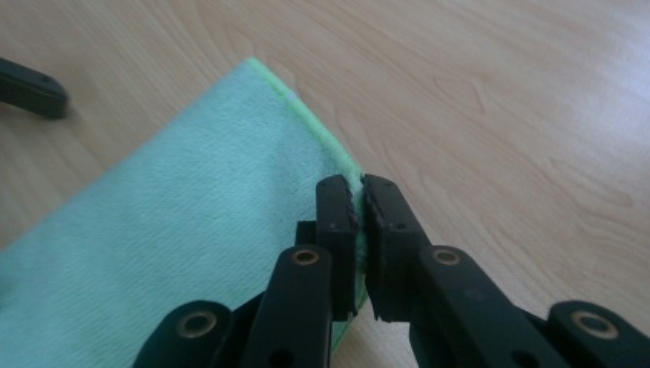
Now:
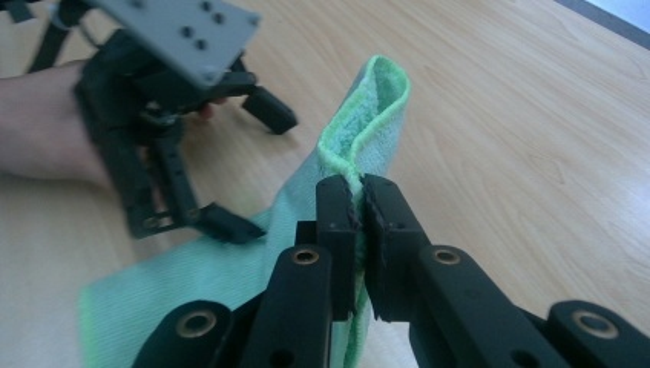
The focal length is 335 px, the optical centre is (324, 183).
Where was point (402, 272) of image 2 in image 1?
on the gripper
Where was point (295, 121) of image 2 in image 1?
[64, 94]
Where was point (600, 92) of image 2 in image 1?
out of view
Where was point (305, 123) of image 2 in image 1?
[101, 94]
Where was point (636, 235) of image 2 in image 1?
[590, 170]
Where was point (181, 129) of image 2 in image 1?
moved
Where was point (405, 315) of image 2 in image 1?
on the gripper
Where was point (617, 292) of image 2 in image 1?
[567, 267]
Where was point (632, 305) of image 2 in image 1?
[589, 285]
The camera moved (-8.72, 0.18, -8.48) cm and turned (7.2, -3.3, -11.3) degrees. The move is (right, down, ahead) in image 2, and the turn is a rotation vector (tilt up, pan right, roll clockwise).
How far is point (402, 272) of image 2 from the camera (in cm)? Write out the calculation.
Match in image 1: it moves with the camera, so can't triangulate
Estimated depth ≈ 7.7 cm
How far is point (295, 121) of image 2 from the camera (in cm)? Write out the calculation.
Match in image 1: (64, 94)
Lens distortion: small
With the camera's turn undone = (64, 94) rotated by (-7.2, 3.3, 11.3) degrees = (118, 97)
Disparity in x = 118 - 295 = -177 px
Pixels from centre = 118 - 324 = -206 px
Depth = (focal length * move right - pixels from centre * move ahead) / disparity = (335 * (-8.72) - (-206) * (-8.48)) / (-177) = (-2921.2 - 1746.88) / (-177) = -4668.08 / (-177) = 26.4 cm
